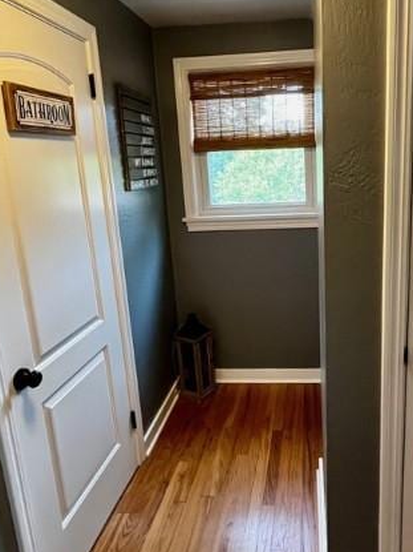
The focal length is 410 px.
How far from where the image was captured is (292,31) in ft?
7.51

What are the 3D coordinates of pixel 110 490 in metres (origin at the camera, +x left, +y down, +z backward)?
(0.40, 0.94, -2.01)

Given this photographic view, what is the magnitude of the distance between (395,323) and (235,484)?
1.32 meters

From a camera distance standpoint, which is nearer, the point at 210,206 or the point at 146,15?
the point at 146,15

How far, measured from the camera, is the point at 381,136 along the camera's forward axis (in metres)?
1.04

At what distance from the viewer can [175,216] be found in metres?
2.76

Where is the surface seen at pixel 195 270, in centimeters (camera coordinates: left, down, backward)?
(4, -5, -282)

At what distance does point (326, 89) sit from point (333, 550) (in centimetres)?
152

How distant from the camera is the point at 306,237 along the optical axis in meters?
2.57

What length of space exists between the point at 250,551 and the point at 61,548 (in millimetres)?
699

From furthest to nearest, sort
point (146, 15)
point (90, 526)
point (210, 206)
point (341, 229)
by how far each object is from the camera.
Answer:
point (210, 206) > point (146, 15) > point (90, 526) > point (341, 229)

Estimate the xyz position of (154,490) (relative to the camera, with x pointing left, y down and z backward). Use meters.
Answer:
(0.22, 1.01, -2.12)

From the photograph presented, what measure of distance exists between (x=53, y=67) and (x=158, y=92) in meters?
1.13

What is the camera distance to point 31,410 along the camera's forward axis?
58.2 inches

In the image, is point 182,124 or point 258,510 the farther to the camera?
point 182,124

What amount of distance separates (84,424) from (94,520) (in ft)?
1.39

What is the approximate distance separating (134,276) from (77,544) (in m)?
1.16

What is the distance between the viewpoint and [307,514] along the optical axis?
182cm

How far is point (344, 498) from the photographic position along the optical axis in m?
1.37

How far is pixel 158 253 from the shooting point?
2616 millimetres

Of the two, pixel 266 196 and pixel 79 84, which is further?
pixel 266 196

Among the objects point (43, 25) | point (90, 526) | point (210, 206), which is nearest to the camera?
point (43, 25)

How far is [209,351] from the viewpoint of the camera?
9.12 ft
